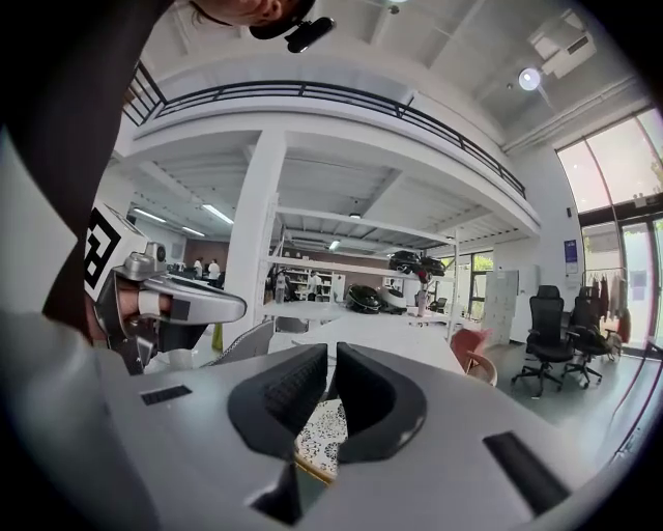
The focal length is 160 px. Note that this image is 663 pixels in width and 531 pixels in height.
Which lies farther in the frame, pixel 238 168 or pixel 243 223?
pixel 238 168

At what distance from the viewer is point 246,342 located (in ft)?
1.55

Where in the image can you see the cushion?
(319, 430)

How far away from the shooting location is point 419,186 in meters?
2.18

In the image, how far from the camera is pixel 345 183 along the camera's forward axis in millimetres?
2420

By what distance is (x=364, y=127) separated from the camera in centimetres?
130.9

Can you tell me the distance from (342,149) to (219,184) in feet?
8.33

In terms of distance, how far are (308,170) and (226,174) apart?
1.47 metres

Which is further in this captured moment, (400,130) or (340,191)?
(340,191)

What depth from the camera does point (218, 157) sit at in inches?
69.47

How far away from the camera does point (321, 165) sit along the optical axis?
80.36 inches

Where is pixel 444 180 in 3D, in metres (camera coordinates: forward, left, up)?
(1.589, -1.425, 1.046)

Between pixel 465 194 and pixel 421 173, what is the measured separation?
84.7 centimetres

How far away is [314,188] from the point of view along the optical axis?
2.64 metres

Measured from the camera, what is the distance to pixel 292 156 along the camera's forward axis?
6.164ft

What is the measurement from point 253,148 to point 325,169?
1058mm

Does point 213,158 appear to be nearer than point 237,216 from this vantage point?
No

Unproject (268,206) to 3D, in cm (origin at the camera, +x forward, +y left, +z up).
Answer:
(123.0, 53.5, 48.2)
